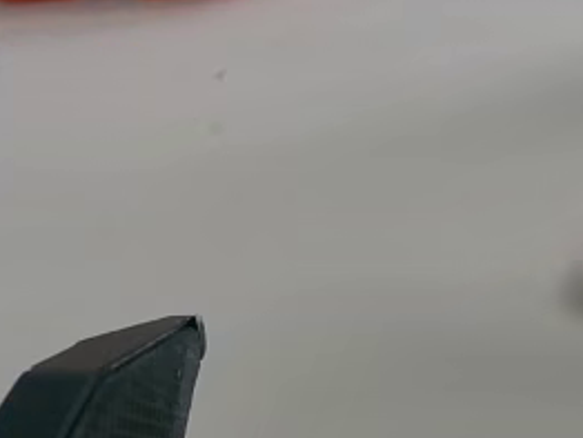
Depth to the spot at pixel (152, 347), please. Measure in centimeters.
about 8.9cm
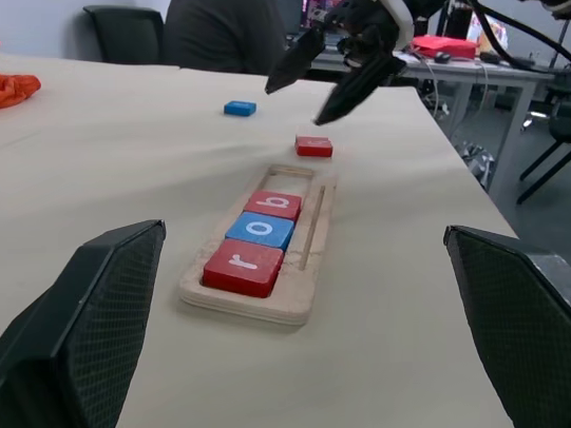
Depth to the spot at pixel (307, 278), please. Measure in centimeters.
about 19.5cm
